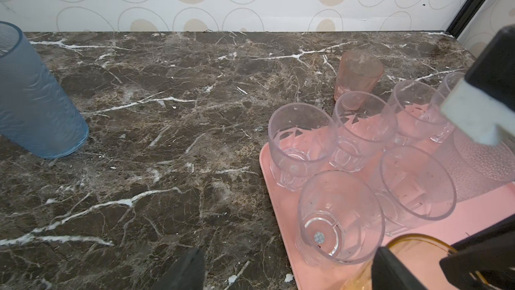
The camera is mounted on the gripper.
If a hook dragged the salmon-pink rectangular tray at (485, 210) horizontally until it lined up with the picture's centre, would it move left or right? Return JSON.
=> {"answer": "left"}
Which half of the photo should I crop off to remove the part of the salmon-pink rectangular tray at (485, 210), left or right? Return JSON.
=> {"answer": "right"}
